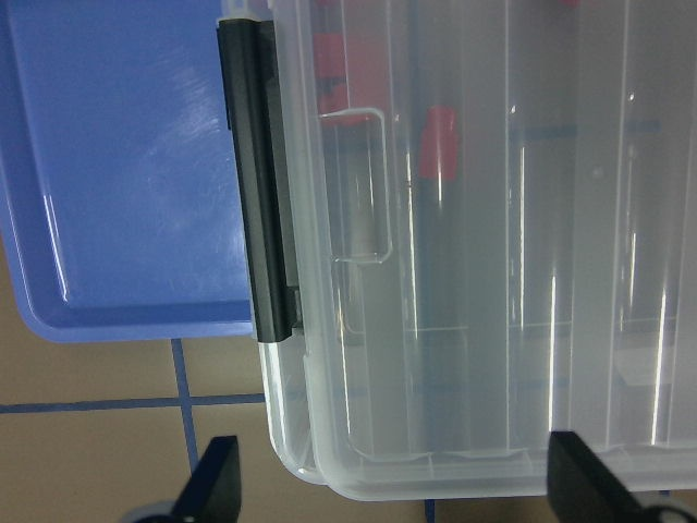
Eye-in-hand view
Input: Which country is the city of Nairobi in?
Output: Nairobi is in Kenya.
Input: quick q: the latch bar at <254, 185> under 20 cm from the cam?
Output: No
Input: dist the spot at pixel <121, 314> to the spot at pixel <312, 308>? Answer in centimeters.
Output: 26.1 cm
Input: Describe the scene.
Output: A clear plastic container with a dark latch on its side stands next to a shallow blue tray on a tan tiled surface with blue grout lines. Some red objects show through the cloudy plastic. Two black gripper fingers reach in from the bottom edge of the photo.
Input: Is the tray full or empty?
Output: Empty, as far as can be seen
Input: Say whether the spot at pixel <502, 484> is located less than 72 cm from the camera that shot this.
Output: Yes
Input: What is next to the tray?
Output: A clear plastic container is to the right of the blue tray.
